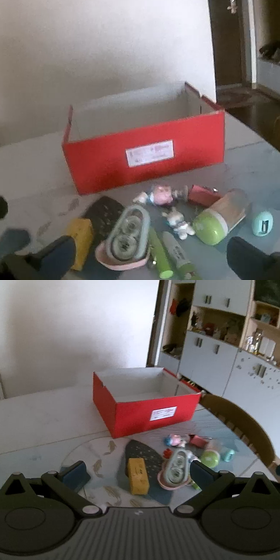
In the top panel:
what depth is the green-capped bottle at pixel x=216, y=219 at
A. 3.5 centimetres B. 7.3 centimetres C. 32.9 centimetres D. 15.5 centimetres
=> C.
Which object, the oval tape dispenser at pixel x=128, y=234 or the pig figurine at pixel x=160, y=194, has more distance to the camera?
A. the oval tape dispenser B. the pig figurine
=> B.
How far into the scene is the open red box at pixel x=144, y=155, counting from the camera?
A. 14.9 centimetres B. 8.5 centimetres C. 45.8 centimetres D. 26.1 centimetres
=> C.
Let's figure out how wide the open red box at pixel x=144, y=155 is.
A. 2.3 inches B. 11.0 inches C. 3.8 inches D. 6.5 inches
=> B.
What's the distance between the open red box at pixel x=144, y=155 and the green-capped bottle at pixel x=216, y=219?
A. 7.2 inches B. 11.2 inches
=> A.
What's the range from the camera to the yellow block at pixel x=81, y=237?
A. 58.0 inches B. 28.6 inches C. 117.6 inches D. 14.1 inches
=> D.
